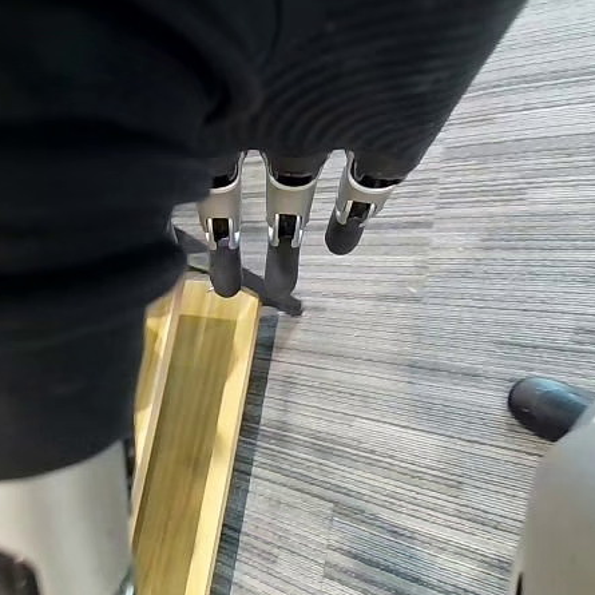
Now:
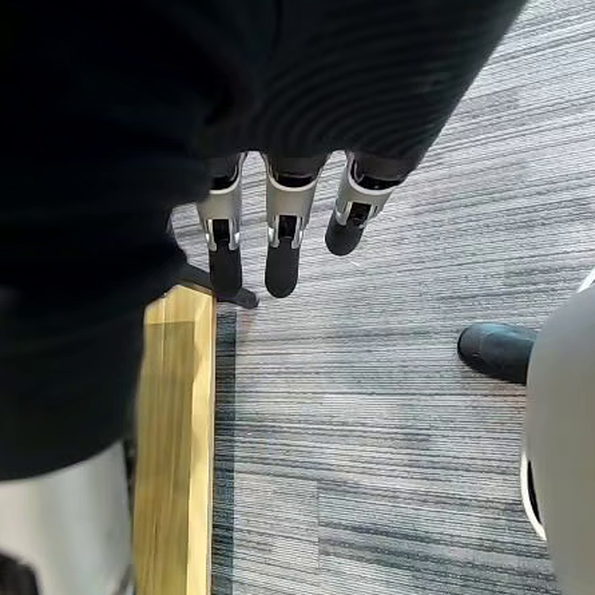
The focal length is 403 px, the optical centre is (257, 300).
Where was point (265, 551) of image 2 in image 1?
[269, 561]
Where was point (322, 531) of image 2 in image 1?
[330, 555]
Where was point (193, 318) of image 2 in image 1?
[235, 317]
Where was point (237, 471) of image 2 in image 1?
[254, 475]
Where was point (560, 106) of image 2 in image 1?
out of view
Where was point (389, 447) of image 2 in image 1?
[415, 485]
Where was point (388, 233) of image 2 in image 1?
[452, 263]
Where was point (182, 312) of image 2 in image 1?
[226, 309]
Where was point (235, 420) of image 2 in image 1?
[261, 424]
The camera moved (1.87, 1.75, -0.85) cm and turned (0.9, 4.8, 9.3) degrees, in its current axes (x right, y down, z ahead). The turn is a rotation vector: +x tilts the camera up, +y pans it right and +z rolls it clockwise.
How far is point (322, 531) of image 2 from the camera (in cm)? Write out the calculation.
Same point in image 1: (330, 555)
Lens distortion: small
With the camera's turn undone = (330, 555) rotated by (-0.9, -4.8, -9.3) degrees = (337, 547)
Shift in y = 547 − 531 = 16 px
Pixels from centre = 547 − 300 = 247 px
Depth = (focal length × move down − pixels from centre × move ahead) / shift = (403 × 1.75 − 247 × (-0.85)) / 16 = (705.25 − (-209.95)) / 16 = 915.2 / 16 = 57.2 cm
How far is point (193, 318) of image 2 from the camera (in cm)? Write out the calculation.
Same point in image 1: (235, 317)
Lens distortion: small
With the camera's turn undone = (235, 317) rotated by (-0.9, -4.8, -9.3) degrees = (205, 330)
Shift in x = 205 − 193 = 12 px
Pixels from centre = 205 − 257 = -52 px
Depth = (focal length × move right − pixels from centre × move ahead) / shift = (403 × 1.87 − (-52) × (-0.85)) / 12 = (753.61 − 44.2) / 12 = 709.41 / 12 = 59.1 cm
